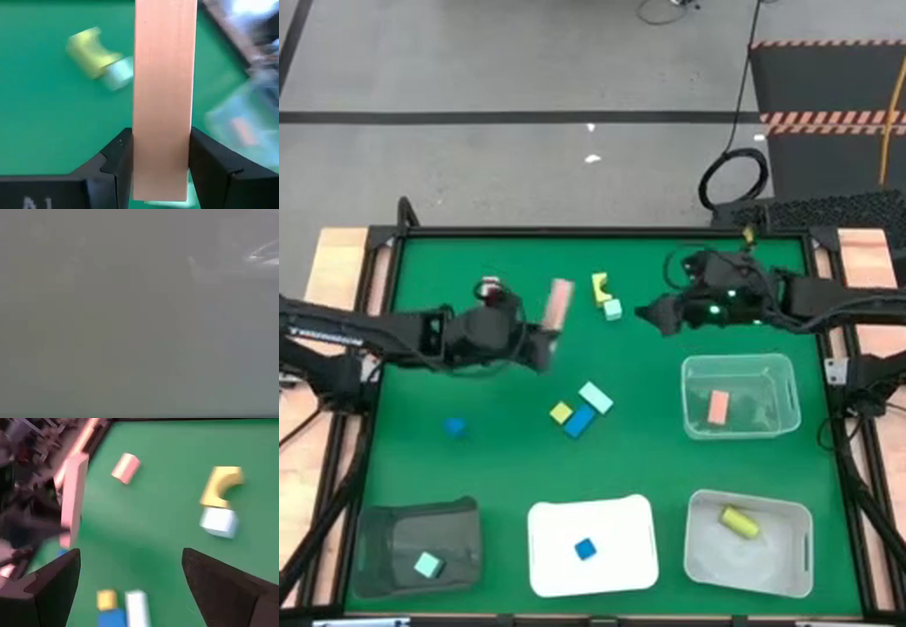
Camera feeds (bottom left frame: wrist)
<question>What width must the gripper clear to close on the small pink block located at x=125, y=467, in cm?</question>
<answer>5 cm</answer>
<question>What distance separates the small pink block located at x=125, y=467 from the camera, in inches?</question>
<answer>Its depth is about 16 in.</answer>
